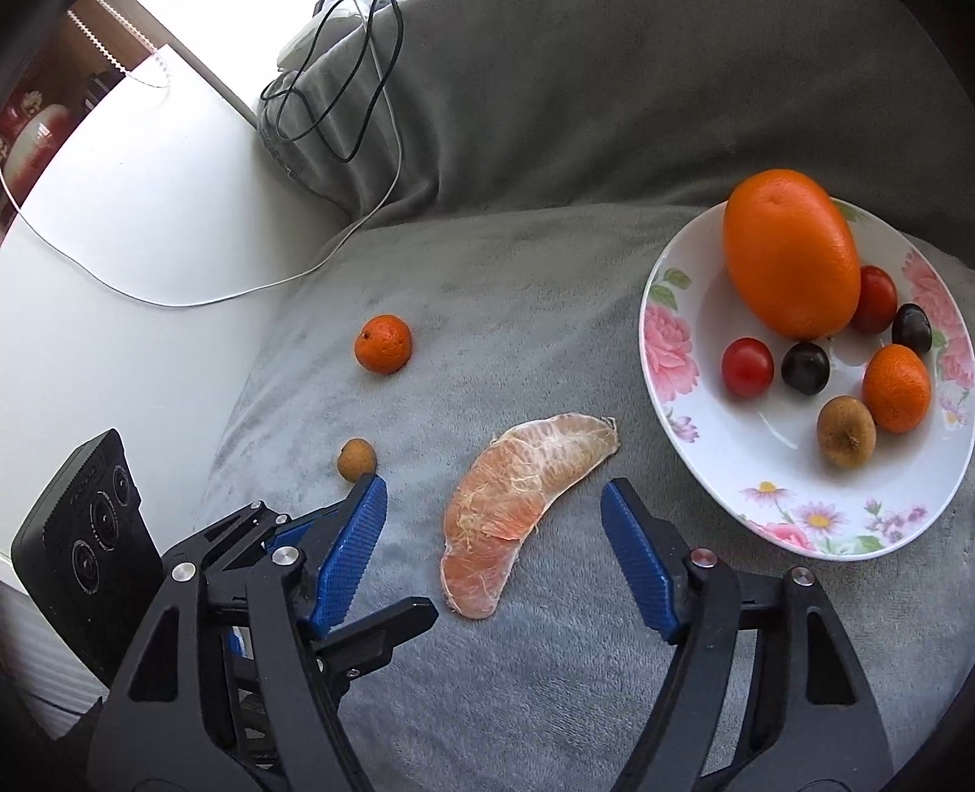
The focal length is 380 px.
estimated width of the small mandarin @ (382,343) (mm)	39
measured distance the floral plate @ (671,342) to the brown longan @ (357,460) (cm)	18
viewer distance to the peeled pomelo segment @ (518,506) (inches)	6
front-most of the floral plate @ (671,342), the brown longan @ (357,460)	floral plate
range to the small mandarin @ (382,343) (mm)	238
